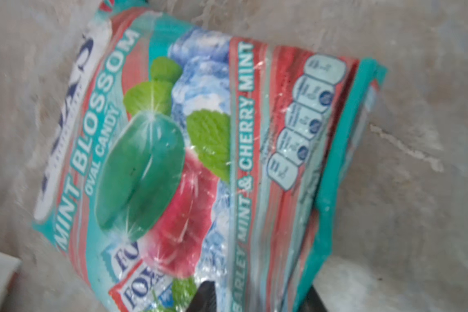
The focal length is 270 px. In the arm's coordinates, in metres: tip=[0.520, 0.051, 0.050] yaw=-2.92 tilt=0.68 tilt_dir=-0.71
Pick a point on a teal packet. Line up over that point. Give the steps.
Teal packet: pixel (199, 164)
Where the gripper would land: (250, 297)
Gap right in the image ≈ -0.020 m
Gap up in the image ≈ 0.042 m
Image right, in the arm's axes = (cos(yaw), sin(yaw)) = (cos(-2.92), sin(-2.92)) = (-0.976, -0.220)
Image up, in the arm's axes = (-sin(yaw), cos(yaw)) = (0.220, -0.976)
Move = gap right * image right + gap up * image up = -0.020 * (-0.976, -0.220) + 0.042 * (0.220, -0.976) = (0.029, -0.037) m
Goal = tip + move = (0.520, 0.051) + (0.029, -0.037) = (0.549, 0.014) m
Distance to move = sqrt(0.029^2 + (-0.037)^2) = 0.047 m
Lined up before moving (within 0.02 m)? 0.047 >= 0.02, so no
